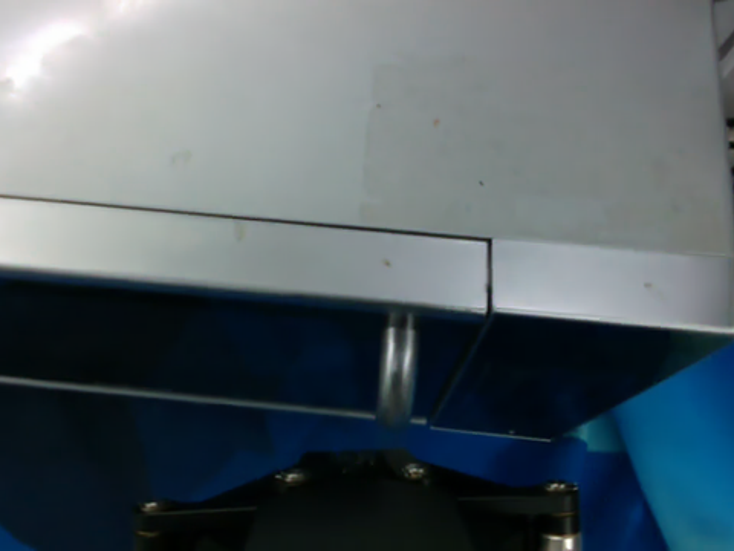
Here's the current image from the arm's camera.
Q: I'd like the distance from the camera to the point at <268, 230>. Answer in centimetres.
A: 21.6
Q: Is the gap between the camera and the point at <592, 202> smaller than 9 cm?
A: No.
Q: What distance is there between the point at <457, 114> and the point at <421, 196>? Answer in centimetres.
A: 3.3
